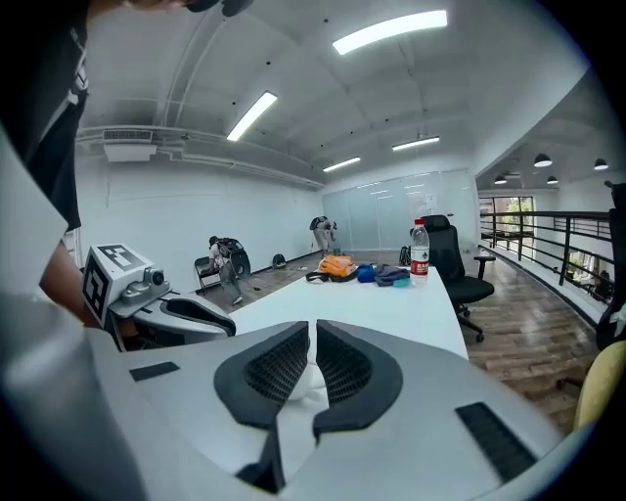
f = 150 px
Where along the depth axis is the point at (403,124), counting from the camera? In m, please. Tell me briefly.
2.9 metres or so.

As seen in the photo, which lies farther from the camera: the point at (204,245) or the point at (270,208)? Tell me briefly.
It would be the point at (270,208).

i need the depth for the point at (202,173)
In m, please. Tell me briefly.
The point at (202,173) sits about 2.9 metres away.

